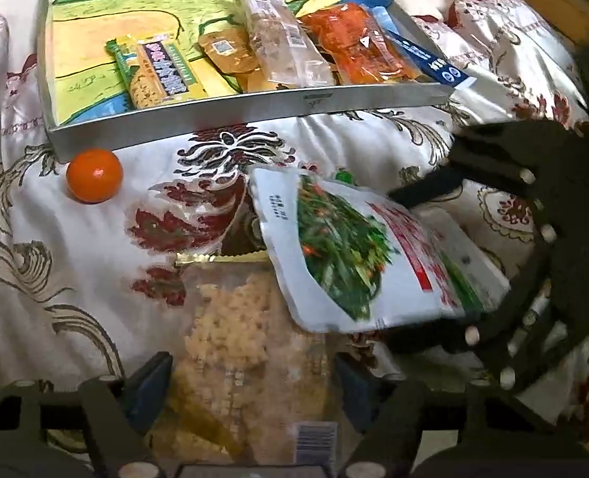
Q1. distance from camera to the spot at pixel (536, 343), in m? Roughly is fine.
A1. It's about 0.13 m away.

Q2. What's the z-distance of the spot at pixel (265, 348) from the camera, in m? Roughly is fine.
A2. The depth is 0.13 m.

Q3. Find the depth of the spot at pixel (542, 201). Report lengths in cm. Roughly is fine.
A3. About 17 cm.

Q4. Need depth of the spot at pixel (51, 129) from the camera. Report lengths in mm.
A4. The camera is 183 mm from the spot at pixel (51, 129).

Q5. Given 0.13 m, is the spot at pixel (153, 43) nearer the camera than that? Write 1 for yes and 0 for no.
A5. 0

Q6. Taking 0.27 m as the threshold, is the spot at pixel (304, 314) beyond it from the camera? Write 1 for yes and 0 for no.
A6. 0

